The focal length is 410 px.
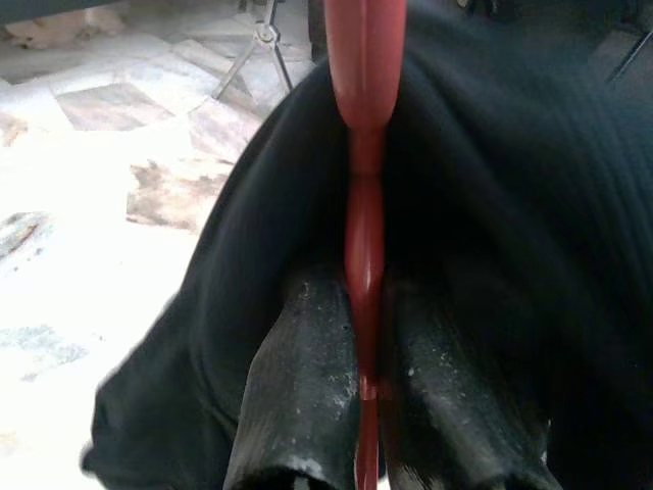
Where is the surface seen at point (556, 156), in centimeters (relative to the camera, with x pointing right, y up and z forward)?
(3.5, 1.4, 6.2)

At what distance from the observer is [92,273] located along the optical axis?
87.5 cm

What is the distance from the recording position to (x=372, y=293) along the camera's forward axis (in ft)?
0.254

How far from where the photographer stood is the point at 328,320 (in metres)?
0.065

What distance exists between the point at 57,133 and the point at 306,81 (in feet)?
4.202

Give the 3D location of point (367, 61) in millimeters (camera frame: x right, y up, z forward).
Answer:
(6, 28, 61)

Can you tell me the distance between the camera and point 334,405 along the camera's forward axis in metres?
0.054

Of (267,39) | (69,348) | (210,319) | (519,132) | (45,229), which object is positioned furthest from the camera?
(267,39)

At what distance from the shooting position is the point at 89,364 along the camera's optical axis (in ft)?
2.508

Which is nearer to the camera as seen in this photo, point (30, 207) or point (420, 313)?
point (420, 313)

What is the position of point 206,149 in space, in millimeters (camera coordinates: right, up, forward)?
(-344, 282, 1165)

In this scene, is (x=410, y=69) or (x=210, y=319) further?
(x=210, y=319)

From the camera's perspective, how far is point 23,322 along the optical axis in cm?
78.6

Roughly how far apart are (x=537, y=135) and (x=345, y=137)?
1.24 inches

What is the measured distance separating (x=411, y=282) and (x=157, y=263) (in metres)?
0.933

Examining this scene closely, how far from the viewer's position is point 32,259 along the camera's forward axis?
865 millimetres

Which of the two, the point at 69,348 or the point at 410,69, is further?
the point at 69,348

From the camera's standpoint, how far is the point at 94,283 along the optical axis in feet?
2.829

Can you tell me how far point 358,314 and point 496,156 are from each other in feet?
0.121

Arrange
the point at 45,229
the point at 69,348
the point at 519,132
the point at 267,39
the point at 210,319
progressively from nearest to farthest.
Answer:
the point at 519,132 < the point at 210,319 < the point at 69,348 < the point at 45,229 < the point at 267,39

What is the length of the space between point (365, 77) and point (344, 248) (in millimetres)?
35

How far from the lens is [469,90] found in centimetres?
6.9
